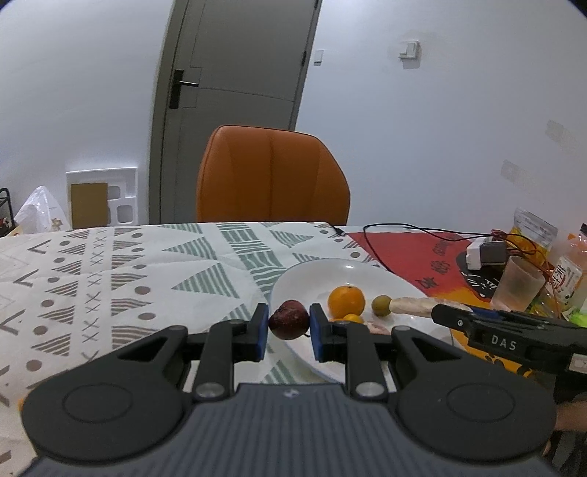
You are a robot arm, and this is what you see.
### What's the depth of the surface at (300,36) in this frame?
135.5 centimeters

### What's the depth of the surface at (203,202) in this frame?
59.8 centimeters

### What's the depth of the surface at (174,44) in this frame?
109.2 centimeters

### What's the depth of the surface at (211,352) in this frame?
7.7 centimeters

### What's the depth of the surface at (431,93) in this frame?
78.5 centimeters

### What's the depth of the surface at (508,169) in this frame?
58.6 centimeters

